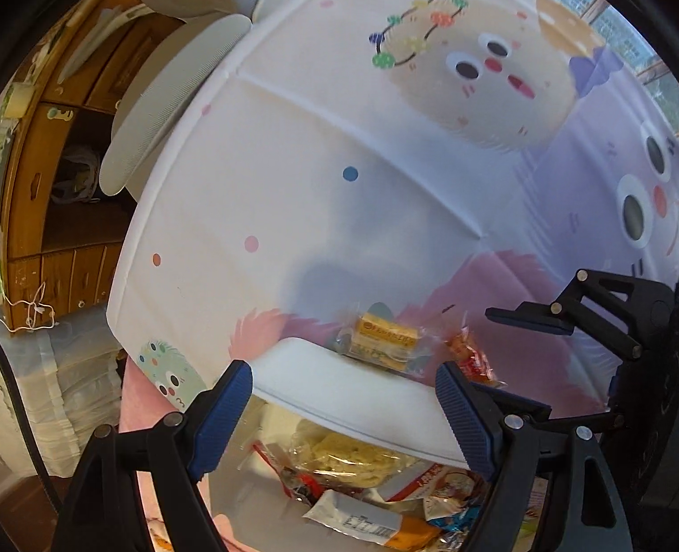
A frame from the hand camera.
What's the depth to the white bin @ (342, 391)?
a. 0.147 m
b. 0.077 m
a.

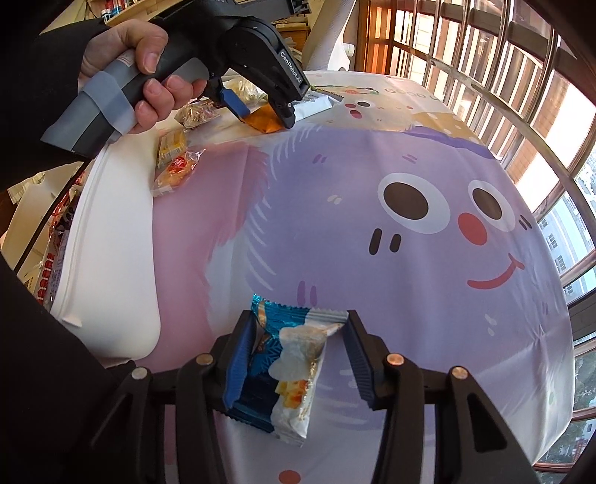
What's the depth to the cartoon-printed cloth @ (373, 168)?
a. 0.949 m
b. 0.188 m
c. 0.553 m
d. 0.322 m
b.

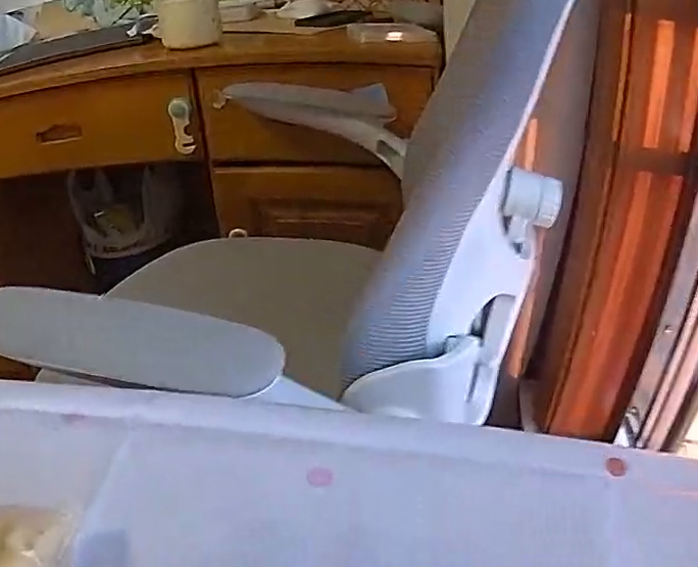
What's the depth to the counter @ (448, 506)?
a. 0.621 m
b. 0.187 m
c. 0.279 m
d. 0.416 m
c.

